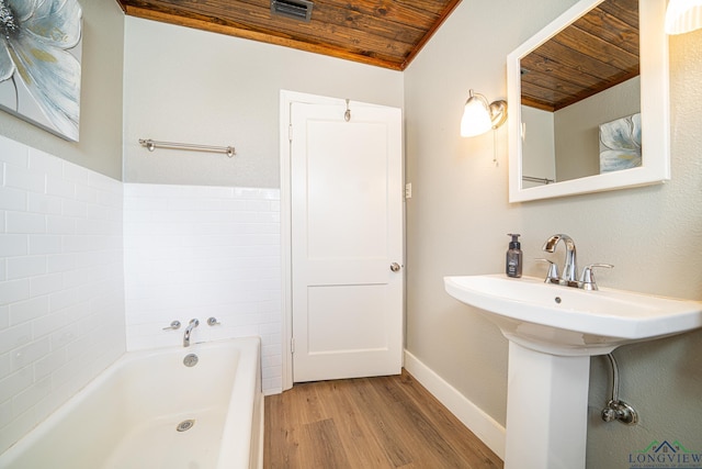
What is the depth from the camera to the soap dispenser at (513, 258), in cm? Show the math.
Edges: (514, 233), (513, 278)
True size across the line of sight ≈ 18.8 cm
Size in the image = √((514 - 513)² + (278 - 233)²) = 45 px
Focal length ≈ 240 px
Depth = focal length · true size / size in the image = 240 · 18.8 / 45 = 100.3 cm
